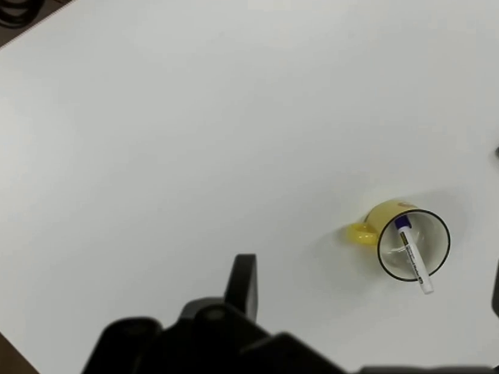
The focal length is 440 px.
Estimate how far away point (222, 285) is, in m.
0.632
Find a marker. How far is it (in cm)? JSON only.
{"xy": [401, 222], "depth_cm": 59.5}
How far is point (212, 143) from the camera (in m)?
0.579
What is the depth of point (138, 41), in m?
0.539
